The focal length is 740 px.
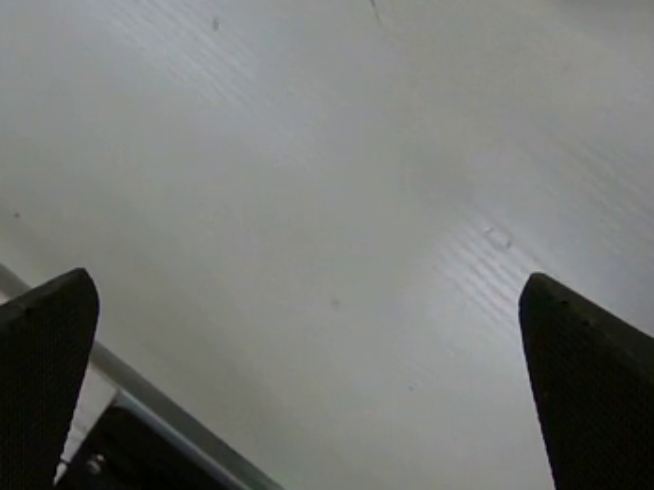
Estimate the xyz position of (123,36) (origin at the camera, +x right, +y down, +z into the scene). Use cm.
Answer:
(-9.4, -9.7, 33.7)

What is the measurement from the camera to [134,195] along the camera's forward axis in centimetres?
37.2

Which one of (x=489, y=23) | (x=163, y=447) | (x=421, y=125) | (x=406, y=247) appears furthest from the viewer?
(x=163, y=447)

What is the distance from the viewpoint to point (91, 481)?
1.492 feet

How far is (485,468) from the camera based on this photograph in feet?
1.223

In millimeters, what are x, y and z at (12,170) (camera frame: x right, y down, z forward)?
(-167, -40, 391)

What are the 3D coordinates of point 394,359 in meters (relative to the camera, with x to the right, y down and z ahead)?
(0.033, 0.055, 0.364)

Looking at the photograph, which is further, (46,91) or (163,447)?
(163,447)

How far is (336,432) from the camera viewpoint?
39.4 cm

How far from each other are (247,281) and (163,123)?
88 mm

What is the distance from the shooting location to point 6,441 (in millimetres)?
112

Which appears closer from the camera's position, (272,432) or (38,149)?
(38,149)

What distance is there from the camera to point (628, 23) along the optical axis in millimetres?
269

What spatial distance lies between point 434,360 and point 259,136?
0.134 m

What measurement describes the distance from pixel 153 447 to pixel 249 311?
4.51 inches

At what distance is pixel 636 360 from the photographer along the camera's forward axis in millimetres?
98

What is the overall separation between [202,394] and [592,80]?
0.260 m

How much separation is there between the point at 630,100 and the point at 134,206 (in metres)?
0.237

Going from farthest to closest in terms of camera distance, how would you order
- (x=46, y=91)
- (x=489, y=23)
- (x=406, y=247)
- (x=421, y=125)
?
(x=46, y=91) → (x=406, y=247) → (x=421, y=125) → (x=489, y=23)

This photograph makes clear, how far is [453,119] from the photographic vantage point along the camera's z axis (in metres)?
0.305

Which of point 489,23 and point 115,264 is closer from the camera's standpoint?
point 489,23

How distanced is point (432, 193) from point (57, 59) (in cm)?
19.2

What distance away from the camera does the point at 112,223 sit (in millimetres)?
384
